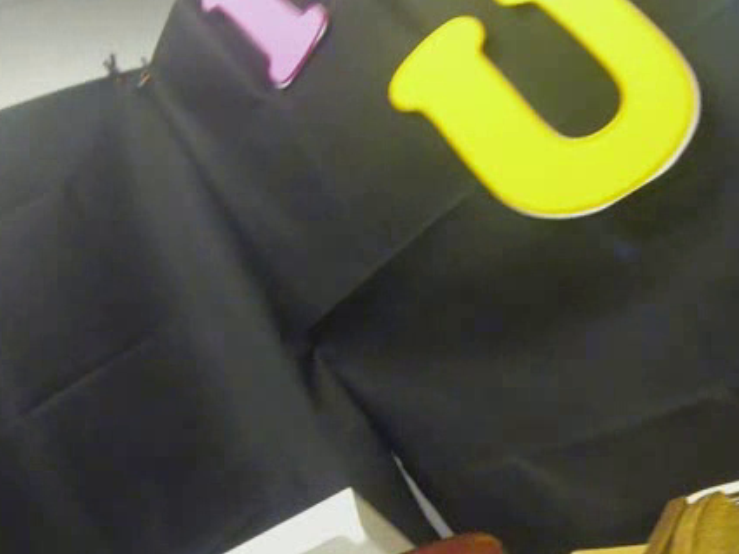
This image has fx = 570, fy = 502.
Q: The spot at <487, 336> or the spot at <633, 342>, which one's closer?
A: The spot at <633, 342>.
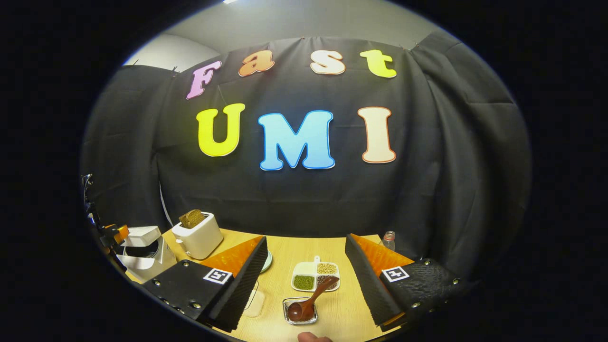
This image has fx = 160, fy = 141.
Q: The toaster at <197, 235> or the small bottle at <389, 239>, which one's closer?
A: The small bottle.
